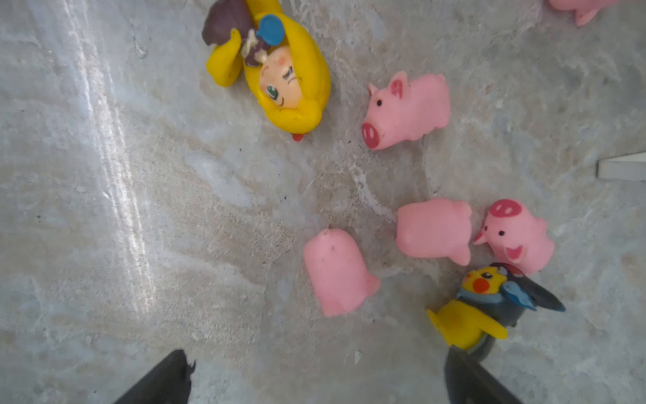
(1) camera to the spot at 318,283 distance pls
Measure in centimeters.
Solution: 14.1 centimeters.
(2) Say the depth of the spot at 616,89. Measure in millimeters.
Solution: 200 millimeters.
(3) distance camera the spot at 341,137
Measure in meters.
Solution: 0.156 meters.
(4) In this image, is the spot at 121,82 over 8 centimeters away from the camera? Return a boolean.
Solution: True
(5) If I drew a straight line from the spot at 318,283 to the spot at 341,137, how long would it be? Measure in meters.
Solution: 0.075 meters.
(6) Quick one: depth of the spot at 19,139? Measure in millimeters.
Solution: 121 millimeters.
